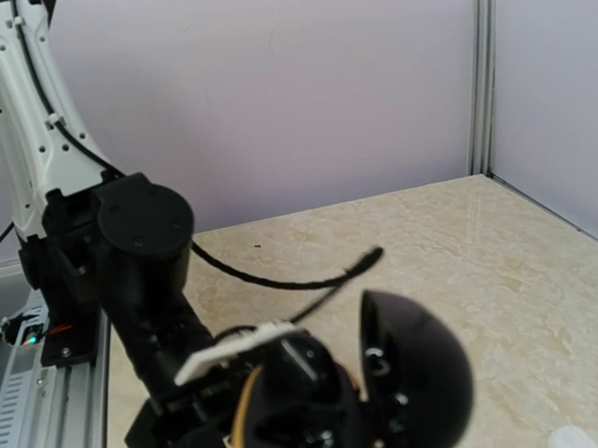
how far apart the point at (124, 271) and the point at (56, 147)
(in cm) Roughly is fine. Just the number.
14
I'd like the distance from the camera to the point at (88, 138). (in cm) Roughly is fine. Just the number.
36
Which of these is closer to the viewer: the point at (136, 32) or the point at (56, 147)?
point at (56, 147)
